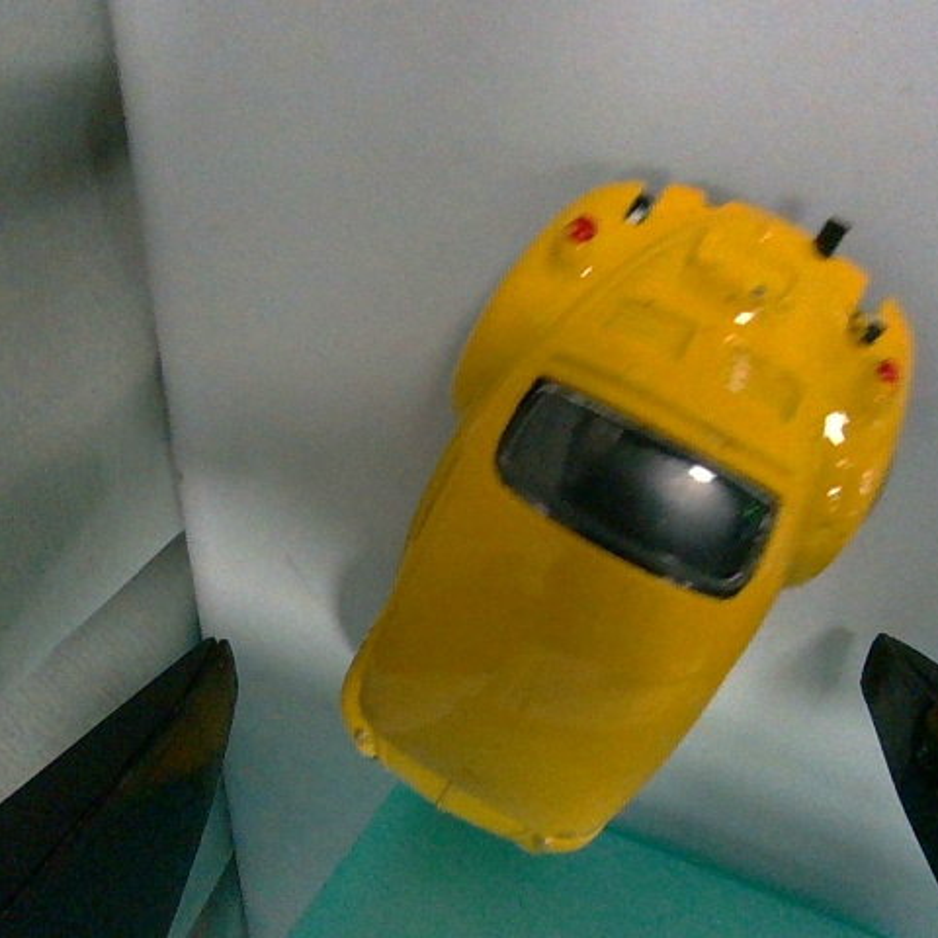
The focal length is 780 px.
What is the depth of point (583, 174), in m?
0.09
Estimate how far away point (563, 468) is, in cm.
7.4
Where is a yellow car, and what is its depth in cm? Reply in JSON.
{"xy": [624, 550], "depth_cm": 7.3}
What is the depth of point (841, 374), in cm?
7.6
